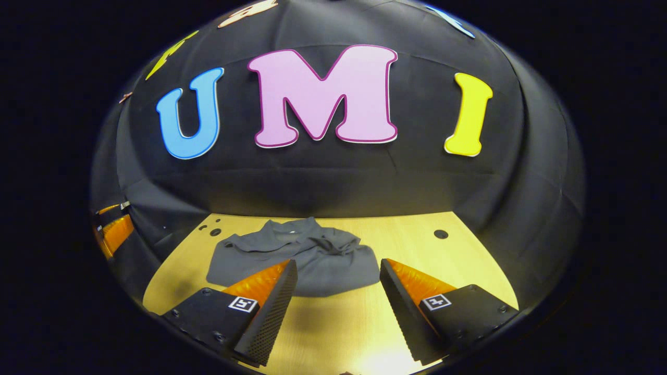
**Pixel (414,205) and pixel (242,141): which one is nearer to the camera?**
Pixel (242,141) is nearer the lens.

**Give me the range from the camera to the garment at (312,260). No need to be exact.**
Maybe 16 inches.

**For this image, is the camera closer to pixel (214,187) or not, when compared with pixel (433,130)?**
nope

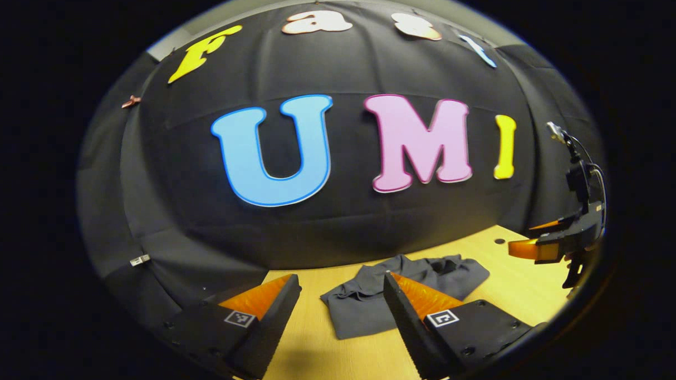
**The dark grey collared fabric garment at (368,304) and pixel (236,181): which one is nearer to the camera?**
The dark grey collared fabric garment at (368,304) is nearer the lens.

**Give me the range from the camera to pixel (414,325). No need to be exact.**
Maybe 2 inches.

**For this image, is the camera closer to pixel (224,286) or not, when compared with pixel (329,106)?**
nope

